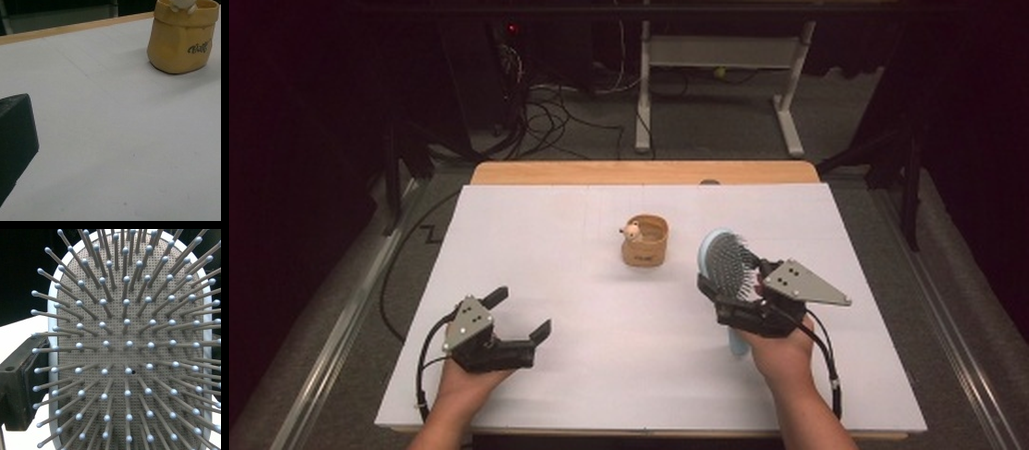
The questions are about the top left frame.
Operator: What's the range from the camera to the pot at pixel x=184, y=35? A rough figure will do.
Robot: 0.26 m
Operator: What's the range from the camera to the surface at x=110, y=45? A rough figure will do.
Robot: 0.37 m
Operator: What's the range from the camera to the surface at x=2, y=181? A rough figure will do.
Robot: 0.07 m
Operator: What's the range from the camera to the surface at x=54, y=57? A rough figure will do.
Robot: 0.34 m
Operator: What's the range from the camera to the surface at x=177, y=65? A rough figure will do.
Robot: 0.28 m
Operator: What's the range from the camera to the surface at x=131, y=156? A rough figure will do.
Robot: 0.19 m
